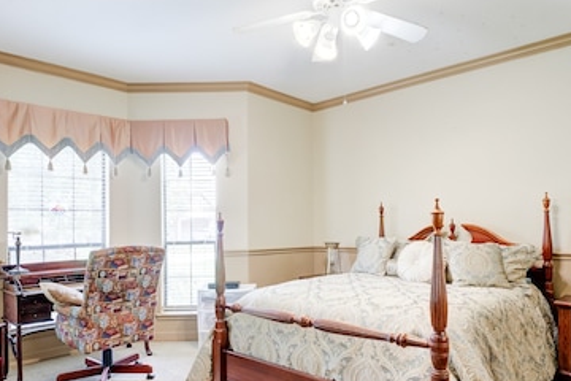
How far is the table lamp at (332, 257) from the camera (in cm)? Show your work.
Edge pixels: (332, 241), (333, 274)
Real size ~ 36.5 cm
Size in pixels = sqrt((333 - 332)**2 + (274 - 241)**2) = 33 px
Focal length ~ 430 px
Distance from the camera = focal length * real size / size in pixels = 430 * 36.5 / 33 = 475.6 cm
